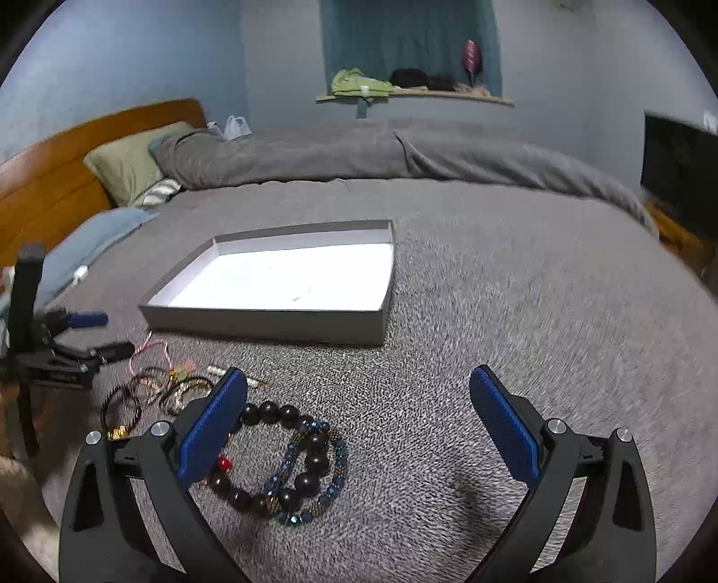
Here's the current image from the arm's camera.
In this image, the depth of pixel 476,160 is roughly 607 mm.
In this image, the depth of pixel 144,305 is roughly 254 mm.
In this image, the depth of pixel 509,249 is roughly 334 mm.
